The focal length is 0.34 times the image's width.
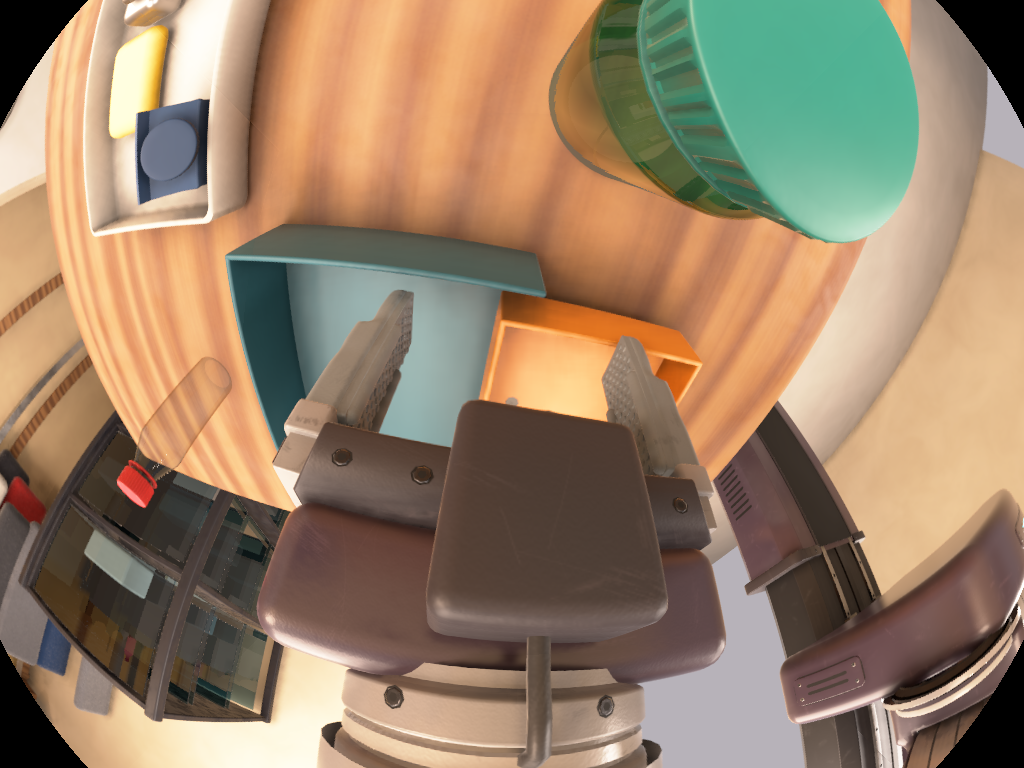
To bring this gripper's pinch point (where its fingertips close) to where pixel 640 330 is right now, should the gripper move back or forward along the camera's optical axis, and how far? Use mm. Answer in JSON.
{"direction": "forward", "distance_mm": 19}

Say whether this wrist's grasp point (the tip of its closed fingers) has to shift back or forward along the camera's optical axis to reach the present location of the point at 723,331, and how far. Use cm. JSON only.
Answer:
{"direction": "forward", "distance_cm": 4.8}

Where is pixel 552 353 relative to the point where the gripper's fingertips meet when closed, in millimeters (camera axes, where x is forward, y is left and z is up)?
(40, -22, -4)

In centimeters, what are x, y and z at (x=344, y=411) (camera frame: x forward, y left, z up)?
(8.7, 4.6, -0.8)

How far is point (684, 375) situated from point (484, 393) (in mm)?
111

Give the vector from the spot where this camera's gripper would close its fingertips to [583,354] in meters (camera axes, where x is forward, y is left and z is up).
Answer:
(0.041, -0.040, -0.004)

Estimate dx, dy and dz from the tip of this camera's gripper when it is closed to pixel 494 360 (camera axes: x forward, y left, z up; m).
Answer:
(0.005, 0.009, -0.010)

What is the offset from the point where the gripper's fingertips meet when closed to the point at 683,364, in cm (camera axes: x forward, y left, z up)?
(2.3, -9.6, -1.0)

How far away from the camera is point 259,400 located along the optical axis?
16.6 centimetres

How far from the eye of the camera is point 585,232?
168mm

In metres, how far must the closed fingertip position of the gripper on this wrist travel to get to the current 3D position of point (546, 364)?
0.050

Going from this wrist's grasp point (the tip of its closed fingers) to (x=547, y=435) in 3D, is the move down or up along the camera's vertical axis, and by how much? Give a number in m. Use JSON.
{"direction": "down", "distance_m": 0.030}

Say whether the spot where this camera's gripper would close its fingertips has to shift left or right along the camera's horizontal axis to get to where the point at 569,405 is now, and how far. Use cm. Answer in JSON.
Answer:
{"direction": "right", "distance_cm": 3.6}

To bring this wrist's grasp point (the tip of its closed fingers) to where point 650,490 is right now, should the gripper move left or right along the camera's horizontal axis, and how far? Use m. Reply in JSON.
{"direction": "right", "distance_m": 0.032}

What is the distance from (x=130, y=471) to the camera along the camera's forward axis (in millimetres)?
118

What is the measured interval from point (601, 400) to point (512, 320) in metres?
0.099

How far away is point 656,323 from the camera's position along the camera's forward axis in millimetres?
202

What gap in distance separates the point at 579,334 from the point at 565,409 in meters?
0.080

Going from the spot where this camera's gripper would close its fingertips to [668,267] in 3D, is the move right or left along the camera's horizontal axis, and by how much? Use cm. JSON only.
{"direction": "right", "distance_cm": 9.0}

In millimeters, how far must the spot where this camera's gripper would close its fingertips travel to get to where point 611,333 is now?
48
